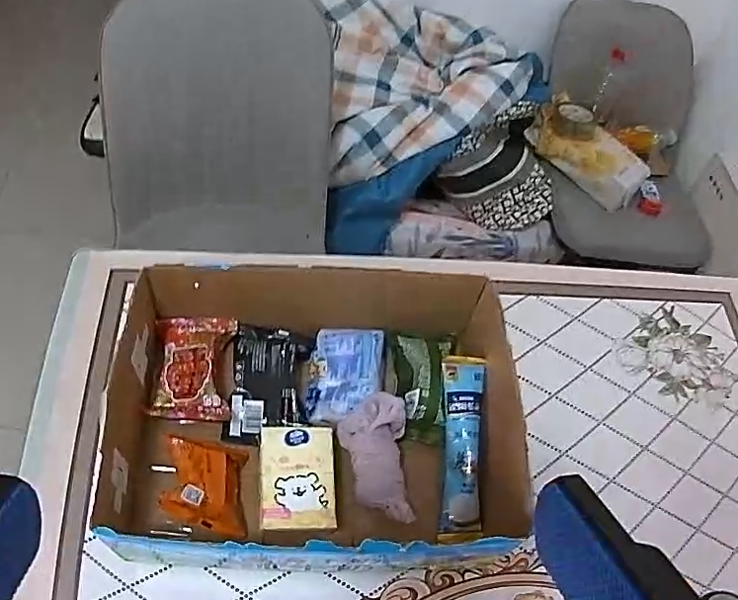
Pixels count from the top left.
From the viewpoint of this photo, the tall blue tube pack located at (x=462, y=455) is 20.9 inches away.
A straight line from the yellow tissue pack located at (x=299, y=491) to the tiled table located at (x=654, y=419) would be 16.3 inches long.
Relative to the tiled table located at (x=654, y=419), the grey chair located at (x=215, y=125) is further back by 12.8 inches.
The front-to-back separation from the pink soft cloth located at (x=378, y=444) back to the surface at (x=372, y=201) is 24.8 inches.
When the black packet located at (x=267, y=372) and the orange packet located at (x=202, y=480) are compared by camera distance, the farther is the black packet.
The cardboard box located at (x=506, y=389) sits 20.4 inches from the camera.
